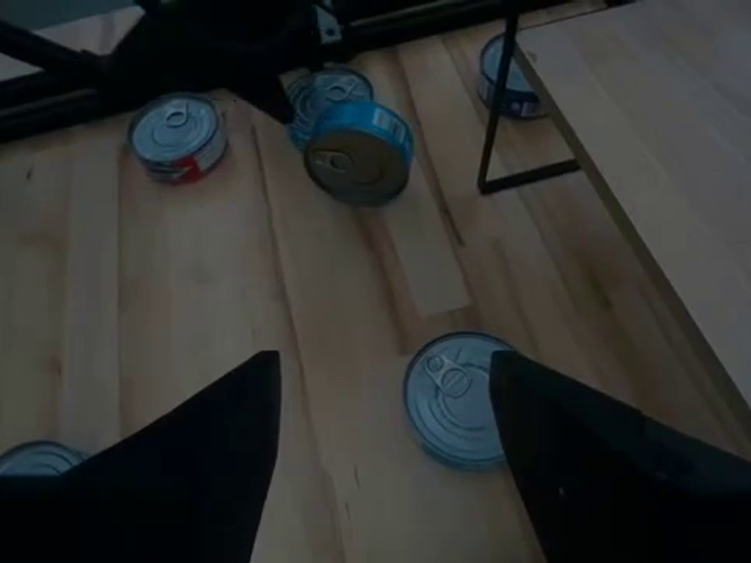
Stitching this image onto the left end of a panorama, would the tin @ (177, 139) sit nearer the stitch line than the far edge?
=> no
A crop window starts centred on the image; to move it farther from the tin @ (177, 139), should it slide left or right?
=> right
